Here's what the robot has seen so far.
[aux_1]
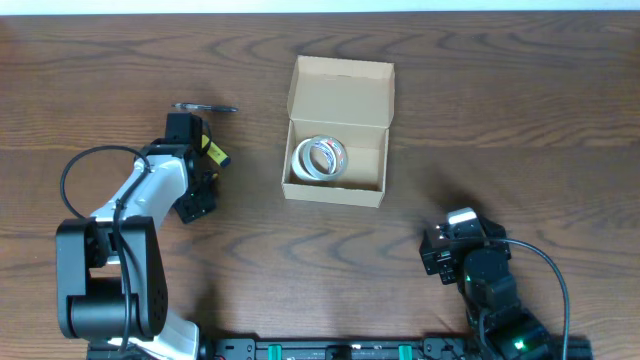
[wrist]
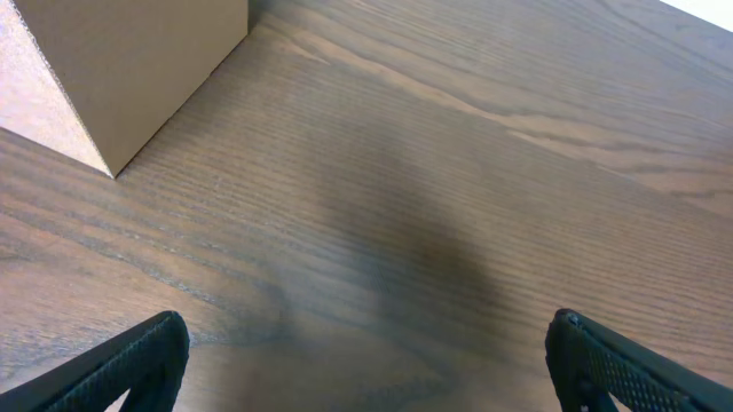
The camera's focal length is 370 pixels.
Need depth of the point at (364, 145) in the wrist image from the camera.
23.2 cm.
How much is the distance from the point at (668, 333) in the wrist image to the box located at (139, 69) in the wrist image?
32.7 cm.
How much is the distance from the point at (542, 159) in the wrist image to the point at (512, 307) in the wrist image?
12.1 cm.
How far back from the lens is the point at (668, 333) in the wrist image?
22.5 cm.
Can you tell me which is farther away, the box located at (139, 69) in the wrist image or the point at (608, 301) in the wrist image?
The point at (608, 301) in the wrist image.
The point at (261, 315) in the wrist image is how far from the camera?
16.9 cm.
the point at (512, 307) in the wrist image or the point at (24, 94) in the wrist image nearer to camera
The point at (24, 94) in the wrist image.
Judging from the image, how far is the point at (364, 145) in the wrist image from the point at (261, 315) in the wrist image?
11.8 cm.
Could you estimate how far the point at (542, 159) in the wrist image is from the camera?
27.0 cm.
